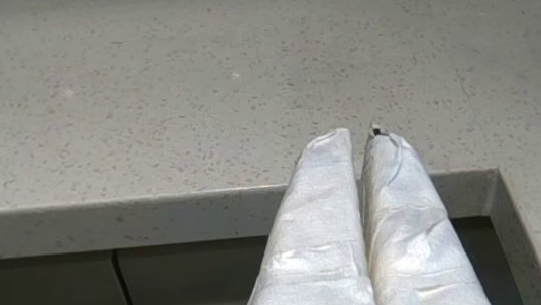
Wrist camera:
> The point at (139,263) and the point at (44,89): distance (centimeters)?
The distance is about 13.4 cm.
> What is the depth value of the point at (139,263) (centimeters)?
Depth: 38.2 cm.
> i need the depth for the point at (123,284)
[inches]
That's 15.6 in.
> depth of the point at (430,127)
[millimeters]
Approximately 377 mm.
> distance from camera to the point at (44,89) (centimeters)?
I'd estimate 42.8 cm.
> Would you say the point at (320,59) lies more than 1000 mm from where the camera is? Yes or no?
No.
